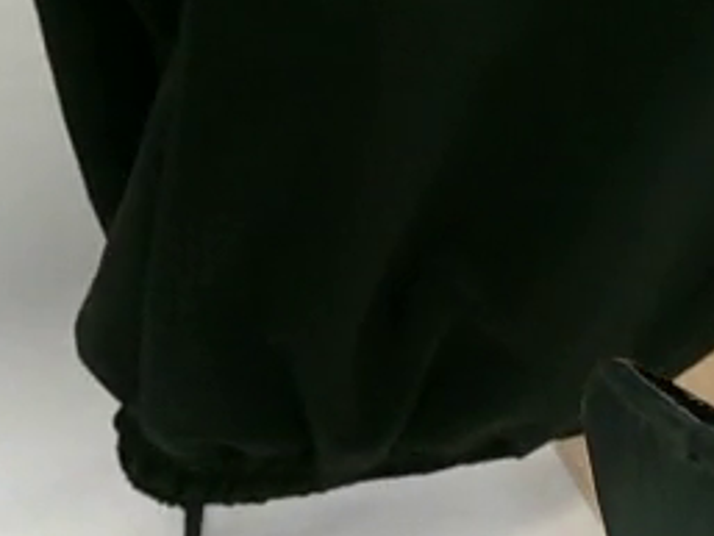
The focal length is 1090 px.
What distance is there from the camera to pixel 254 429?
9.12 inches

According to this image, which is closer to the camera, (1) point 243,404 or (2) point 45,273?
(1) point 243,404

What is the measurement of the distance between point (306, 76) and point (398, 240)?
45 mm

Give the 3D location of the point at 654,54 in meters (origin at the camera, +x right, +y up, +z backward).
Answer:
(0.054, 0.039, -0.200)

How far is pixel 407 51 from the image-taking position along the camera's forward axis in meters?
0.175

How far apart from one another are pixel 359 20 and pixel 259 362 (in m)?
0.078

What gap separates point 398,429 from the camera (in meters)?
0.250

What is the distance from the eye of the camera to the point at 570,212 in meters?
0.221

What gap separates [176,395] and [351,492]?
0.256 m

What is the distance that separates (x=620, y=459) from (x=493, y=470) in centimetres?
35.5

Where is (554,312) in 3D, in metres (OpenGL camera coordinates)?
(0.043, -0.010, -0.241)

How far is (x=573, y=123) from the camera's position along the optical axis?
0.206 metres

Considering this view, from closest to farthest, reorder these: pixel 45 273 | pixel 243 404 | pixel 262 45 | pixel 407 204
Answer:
1. pixel 262 45
2. pixel 407 204
3. pixel 243 404
4. pixel 45 273

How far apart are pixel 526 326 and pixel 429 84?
0.079 metres

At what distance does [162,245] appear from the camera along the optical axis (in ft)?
0.636

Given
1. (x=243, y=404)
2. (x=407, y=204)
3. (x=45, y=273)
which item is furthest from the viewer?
(x=45, y=273)

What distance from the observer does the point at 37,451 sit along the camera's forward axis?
1.401 feet

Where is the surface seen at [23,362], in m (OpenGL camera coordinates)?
(-0.138, -0.039, -0.443)

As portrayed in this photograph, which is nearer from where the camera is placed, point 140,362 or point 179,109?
point 179,109

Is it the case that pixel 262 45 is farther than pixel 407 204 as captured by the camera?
No

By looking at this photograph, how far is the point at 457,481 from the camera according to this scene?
481 mm

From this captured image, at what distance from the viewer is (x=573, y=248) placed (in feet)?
0.747

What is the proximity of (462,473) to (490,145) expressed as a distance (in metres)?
0.304
